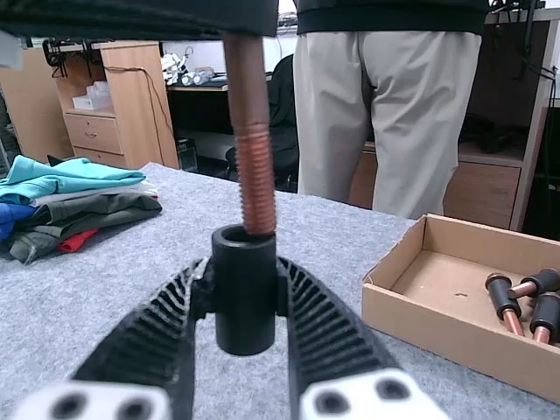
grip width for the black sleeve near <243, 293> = 2.0 centimetres
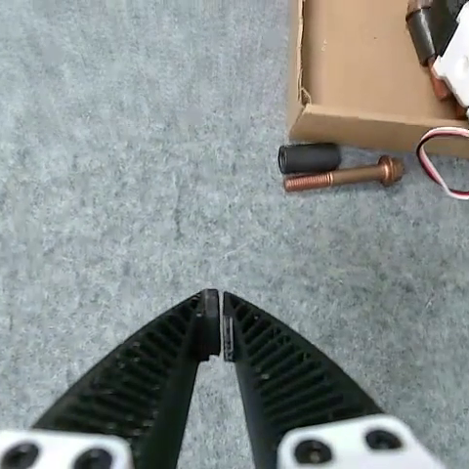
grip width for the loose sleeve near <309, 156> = 1.8 centimetres
